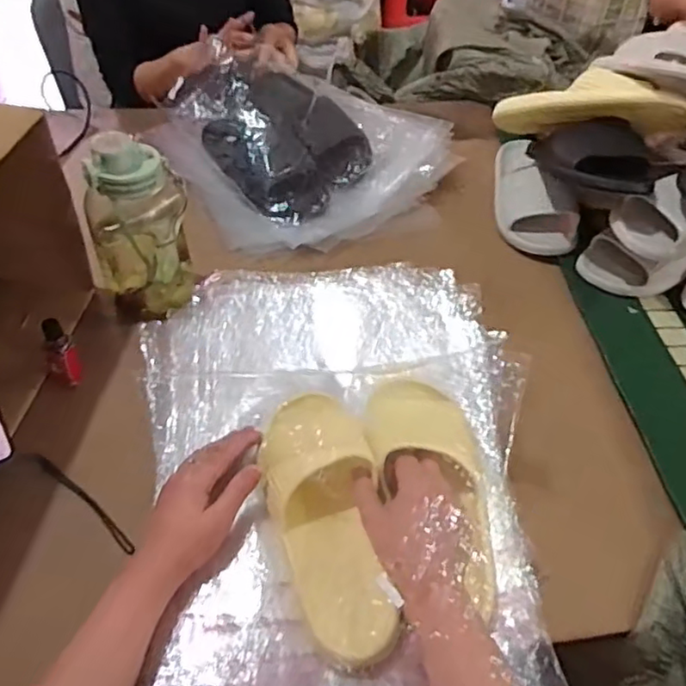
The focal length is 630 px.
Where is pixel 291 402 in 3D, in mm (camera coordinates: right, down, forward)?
(-53, 61, 648)

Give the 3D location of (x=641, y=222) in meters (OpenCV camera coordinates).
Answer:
(0.376, -0.152, 0.785)

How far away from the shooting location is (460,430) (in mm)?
603

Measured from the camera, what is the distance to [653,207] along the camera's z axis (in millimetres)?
770

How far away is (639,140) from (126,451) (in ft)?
2.540

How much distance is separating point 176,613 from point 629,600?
17.25 inches

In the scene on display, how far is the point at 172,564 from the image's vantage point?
0.516 meters

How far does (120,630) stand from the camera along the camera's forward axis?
484 mm

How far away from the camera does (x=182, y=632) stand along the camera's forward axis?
0.515 m

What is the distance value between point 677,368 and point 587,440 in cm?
15.6

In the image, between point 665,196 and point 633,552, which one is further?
point 665,196

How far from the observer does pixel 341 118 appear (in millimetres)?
963

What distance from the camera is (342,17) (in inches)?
97.23

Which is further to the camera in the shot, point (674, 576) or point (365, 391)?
point (365, 391)

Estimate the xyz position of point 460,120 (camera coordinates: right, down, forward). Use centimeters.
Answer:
(21.9, -41.6, 116.2)

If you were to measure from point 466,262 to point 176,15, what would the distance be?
0.754 m

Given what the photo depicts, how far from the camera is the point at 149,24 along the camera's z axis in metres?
1.136

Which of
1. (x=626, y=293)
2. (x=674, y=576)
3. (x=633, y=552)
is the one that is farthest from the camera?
(x=626, y=293)

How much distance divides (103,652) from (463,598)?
0.889 ft

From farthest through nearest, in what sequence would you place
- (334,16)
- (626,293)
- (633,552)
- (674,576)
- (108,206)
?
1. (334,16)
2. (626,293)
3. (108,206)
4. (633,552)
5. (674,576)

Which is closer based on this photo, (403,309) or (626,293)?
(403,309)

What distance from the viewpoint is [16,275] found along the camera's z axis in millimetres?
721

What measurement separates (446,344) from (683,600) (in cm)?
32.5
